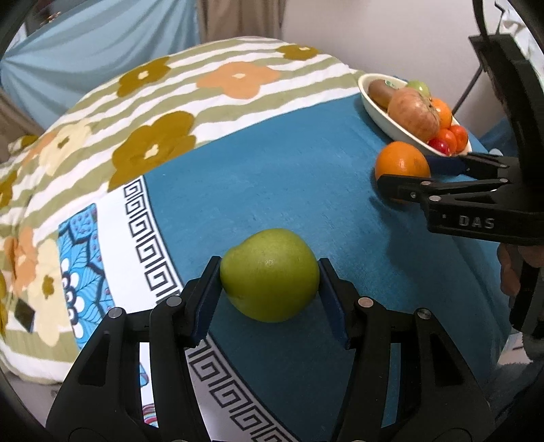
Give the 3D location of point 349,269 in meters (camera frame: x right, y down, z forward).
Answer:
(0.059, 0.046, 0.144)

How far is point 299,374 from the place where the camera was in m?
0.106

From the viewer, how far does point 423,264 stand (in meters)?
0.145

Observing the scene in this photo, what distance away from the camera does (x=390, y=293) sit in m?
0.134

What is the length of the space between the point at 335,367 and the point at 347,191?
0.145 metres

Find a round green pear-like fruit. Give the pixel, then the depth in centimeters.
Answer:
[269, 274], 8.8 centimeters

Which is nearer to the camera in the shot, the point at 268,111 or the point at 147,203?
the point at 147,203

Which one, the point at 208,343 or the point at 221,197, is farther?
the point at 221,197

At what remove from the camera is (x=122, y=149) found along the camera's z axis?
1.489 feet

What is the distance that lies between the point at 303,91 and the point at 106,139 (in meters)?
0.647

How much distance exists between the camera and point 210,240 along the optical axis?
0.152 meters

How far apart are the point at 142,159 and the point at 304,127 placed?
41.4 centimetres

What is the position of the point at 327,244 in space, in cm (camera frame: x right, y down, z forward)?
(4.3, 2.8, 15.4)

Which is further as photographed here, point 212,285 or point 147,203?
point 147,203

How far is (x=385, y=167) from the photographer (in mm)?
156

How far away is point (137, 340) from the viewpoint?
0.058 meters

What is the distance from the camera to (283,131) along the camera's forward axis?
0.721 ft

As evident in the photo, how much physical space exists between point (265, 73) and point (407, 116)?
63.5cm

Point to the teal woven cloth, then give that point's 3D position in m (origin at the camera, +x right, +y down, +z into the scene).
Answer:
(289, 190), at (0.016, -0.015, 0.178)
